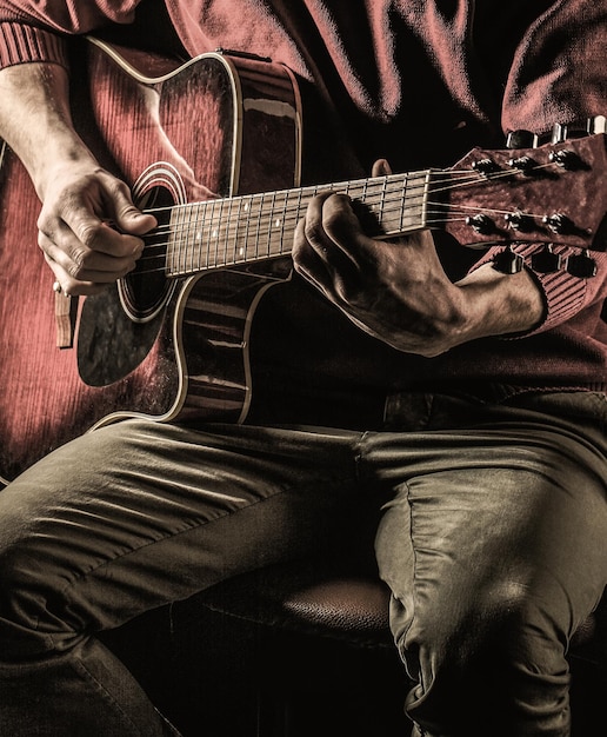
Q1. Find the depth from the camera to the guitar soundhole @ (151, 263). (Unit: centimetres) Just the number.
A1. 107.2

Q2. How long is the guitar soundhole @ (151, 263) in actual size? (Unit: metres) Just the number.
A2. 0.102

